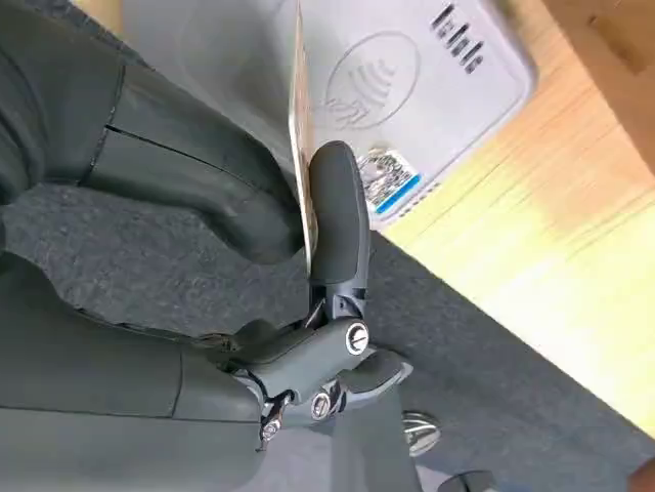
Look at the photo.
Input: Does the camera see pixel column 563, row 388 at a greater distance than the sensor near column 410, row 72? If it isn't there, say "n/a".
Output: yes
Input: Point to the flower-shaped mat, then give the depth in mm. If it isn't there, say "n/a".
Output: n/a
